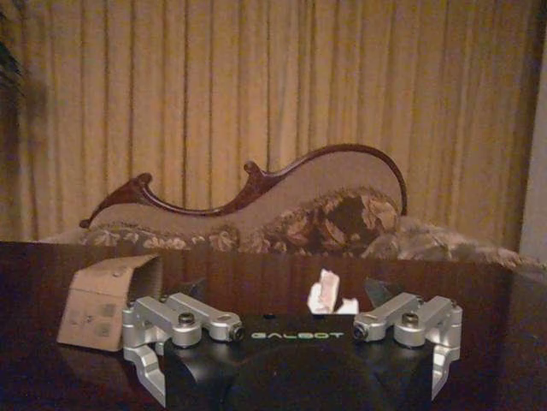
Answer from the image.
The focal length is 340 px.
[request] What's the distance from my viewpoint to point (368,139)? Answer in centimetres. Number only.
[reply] 220.5
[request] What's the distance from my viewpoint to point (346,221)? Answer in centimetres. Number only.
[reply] 144.0
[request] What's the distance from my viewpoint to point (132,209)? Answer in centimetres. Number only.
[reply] 171.0
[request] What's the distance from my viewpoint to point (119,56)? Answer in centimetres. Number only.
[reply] 215.4
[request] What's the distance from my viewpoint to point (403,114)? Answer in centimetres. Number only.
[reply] 217.6
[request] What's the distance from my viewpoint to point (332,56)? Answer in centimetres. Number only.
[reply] 213.9
